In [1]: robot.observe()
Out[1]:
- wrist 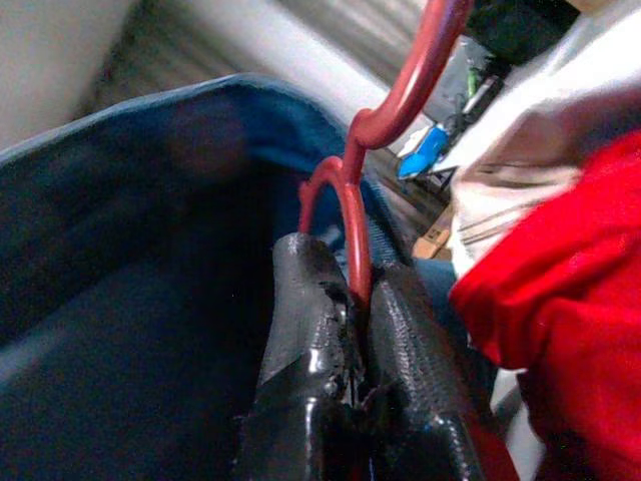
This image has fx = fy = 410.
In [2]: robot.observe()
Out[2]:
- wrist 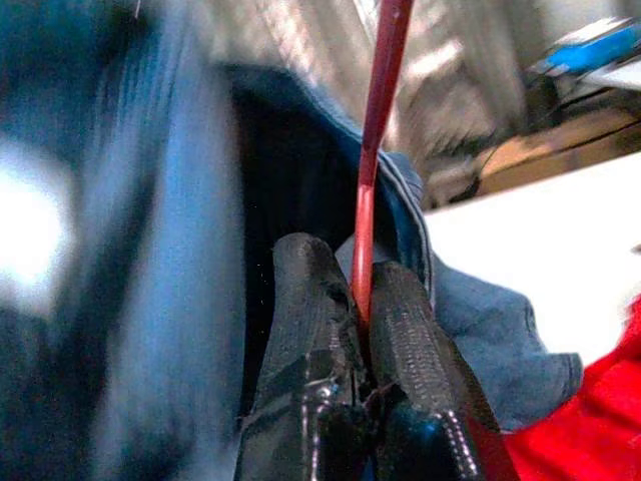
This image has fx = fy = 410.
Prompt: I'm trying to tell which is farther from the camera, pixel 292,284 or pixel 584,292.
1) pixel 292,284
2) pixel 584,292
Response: 2) pixel 584,292

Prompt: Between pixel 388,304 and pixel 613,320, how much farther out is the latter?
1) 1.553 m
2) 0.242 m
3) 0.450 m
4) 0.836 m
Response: 2) 0.242 m

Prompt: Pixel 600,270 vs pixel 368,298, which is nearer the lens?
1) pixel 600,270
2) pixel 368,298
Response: 2) pixel 368,298

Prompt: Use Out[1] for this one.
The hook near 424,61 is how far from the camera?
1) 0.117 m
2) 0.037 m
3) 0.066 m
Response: 3) 0.066 m

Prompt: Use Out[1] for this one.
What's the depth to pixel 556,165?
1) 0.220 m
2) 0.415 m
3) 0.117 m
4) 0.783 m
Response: 1) 0.220 m

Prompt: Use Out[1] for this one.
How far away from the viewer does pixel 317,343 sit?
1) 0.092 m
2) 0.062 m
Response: 2) 0.062 m

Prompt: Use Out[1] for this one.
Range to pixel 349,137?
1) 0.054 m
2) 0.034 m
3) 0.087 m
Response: 3) 0.087 m

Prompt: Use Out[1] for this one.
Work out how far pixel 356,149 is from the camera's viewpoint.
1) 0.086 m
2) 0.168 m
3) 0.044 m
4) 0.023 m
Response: 1) 0.086 m

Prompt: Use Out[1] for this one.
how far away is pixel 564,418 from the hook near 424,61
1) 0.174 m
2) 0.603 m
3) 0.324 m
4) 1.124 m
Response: 1) 0.174 m

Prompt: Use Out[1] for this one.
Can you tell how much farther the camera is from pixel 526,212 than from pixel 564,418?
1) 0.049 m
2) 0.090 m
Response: 1) 0.049 m

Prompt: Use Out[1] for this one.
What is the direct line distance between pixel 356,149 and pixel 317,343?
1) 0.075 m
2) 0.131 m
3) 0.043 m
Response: 3) 0.043 m

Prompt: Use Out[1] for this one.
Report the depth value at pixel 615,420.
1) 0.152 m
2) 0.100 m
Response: 1) 0.152 m

